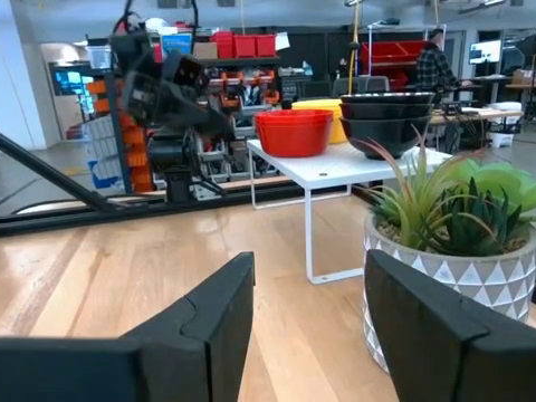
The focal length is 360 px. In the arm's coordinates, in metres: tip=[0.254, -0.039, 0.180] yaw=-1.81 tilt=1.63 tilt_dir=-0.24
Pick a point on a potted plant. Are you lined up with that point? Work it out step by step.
Potted plant: pixel (450, 223)
Going straight down, the gripper lands: below the image
Error right in the image: about 0.112 m
Error up in the image: about 0.144 m
Image right, in the arm's axes = (cos(yaw), sin(yaw)) = (cos(-1.81), sin(-1.81)) = (-0.237, -0.972)
Image up, in the arm's axes = (-sin(yaw), cos(yaw)) = (0.972, -0.237)
Move = error right * image right + error up * image up = 0.112 * (-0.237, -0.972) + 0.144 * (0.972, -0.237) = (0.113, -0.143) m
New position = tip + move = (0.254, -0.039) + (0.113, -0.143) = (0.367, -0.182) m
Distance to move = sqrt(0.113^2 + (-0.143)^2) = 0.182 m
Lined up (within 0.02 m)? 0.182 >= 0.02, so no
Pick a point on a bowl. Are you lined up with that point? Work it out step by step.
Bowl: pixel (355, 111)
Going straight down, the gripper lands: below the image
Error right in the image: about 0.091 m
Error up in the image: about 0.360 m
Image right, in the arm's axes = (cos(yaw), sin(yaw)) = (cos(-1.81), sin(-1.81)) = (-0.237, -0.972)
Image up, in the arm's axes = (-sin(yaw), cos(yaw)) = (0.972, -0.237)
Move = error right * image right + error up * image up = 0.091 * (-0.237, -0.972) + 0.360 * (0.972, -0.237) = (0.328, -0.174) m
New position = tip + move = (0.254, -0.039) + (0.328, -0.174) = (0.582, -0.213) m
Distance to move = sqrt(0.328^2 + (-0.174)^2) = 0.371 m
Lined up (within 0.02 m)? 0.371 >= 0.02, so no
